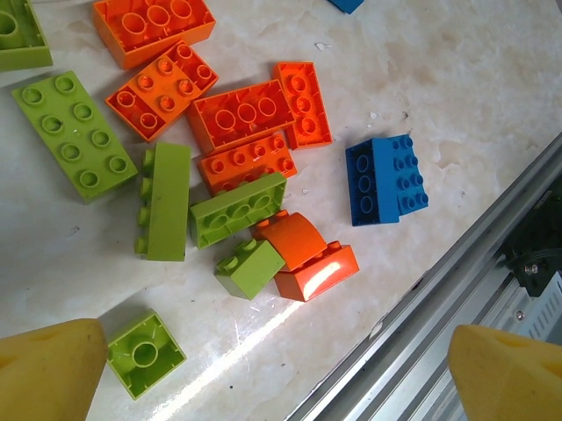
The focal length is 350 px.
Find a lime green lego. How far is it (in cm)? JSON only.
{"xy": [57, 105], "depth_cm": 17.6}
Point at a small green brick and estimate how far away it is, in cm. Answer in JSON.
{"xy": [233, 210], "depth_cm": 21.1}
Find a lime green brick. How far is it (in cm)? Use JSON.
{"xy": [247, 272], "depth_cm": 19.8}
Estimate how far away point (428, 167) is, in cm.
32.4
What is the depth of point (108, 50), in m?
0.21
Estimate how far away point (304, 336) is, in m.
0.24
